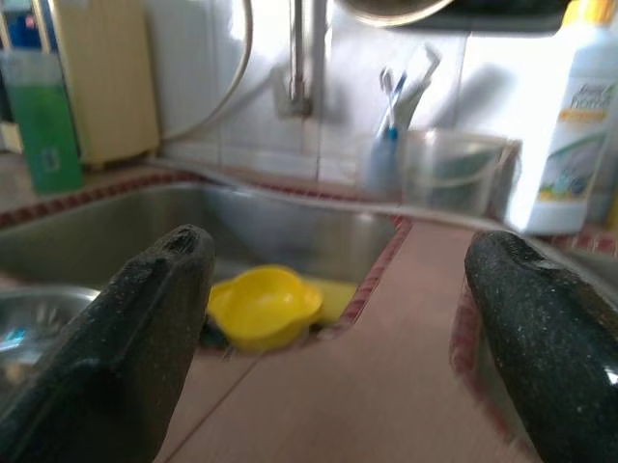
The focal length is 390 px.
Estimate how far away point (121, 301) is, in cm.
6.4
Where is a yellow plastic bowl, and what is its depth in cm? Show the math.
Pixel: (263, 309)
Edge pixels: (227, 335), (298, 276)
Span in the image = sqrt((298 - 227)^2 + (335 - 276)^2) = 92 px
Actual span ≈ 10.8 cm
Distance from the camera = focal length * actual span / span in the image = 390 * 10.8 / 92 = 45.8 cm
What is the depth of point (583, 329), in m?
0.06
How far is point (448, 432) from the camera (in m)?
0.18
